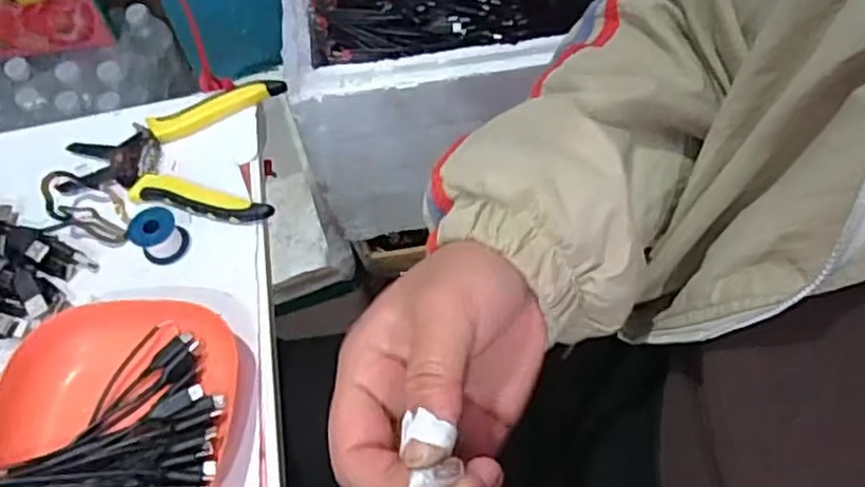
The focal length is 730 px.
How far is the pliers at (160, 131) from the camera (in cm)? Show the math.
Opposite edges: (54, 187), (274, 210)
True span across the line of sight ≈ 15.6 cm
Span in pixels = √((274 − 54)² + (210 − 187)²) = 221 px
Distance from the camera = focal length × true span ÷ span in pixels = 730 × 15.6 ÷ 221 = 51.5 cm
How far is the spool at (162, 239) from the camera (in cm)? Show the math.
Opposite edges: (138, 212), (181, 258)
True span across the line of sight ≈ 4.1 cm
Span in pixels = √((181 − 138)² + (258 − 212)²) = 63 px
Distance from the camera = focal length × true span ÷ span in pixels = 730 × 4.1 ÷ 63 = 47.5 cm
